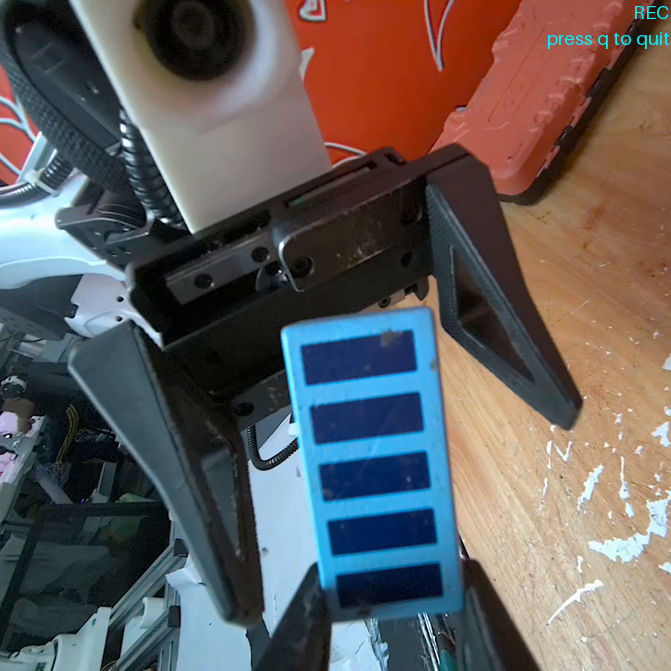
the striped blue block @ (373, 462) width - 1.1 inches
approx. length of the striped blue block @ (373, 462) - 2.3 inches
